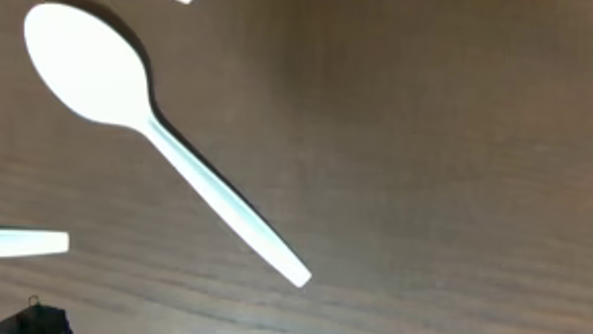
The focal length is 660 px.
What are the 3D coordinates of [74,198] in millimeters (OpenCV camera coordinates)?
(-98, 13, 311)

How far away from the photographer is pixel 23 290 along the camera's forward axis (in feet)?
1.021

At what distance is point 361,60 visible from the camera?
12.08 inches

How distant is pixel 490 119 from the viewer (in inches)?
11.96

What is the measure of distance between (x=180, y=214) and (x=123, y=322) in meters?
0.053

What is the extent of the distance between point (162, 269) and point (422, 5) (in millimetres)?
170

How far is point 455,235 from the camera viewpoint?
0.304 metres

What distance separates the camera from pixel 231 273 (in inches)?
12.12

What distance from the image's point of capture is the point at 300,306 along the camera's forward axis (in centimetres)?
30.6

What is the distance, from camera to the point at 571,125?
30.2 cm

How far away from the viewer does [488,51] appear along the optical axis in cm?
30.4

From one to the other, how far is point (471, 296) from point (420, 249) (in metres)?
0.032

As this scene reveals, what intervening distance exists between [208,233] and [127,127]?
61mm

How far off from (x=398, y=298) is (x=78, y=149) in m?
0.159

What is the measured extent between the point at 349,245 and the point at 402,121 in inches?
2.44

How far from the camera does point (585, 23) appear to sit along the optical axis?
0.303m

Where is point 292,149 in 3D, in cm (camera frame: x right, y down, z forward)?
(-0.1, -0.8, 30.8)

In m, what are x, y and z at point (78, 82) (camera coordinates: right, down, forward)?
(-0.097, -0.039, 0.308)
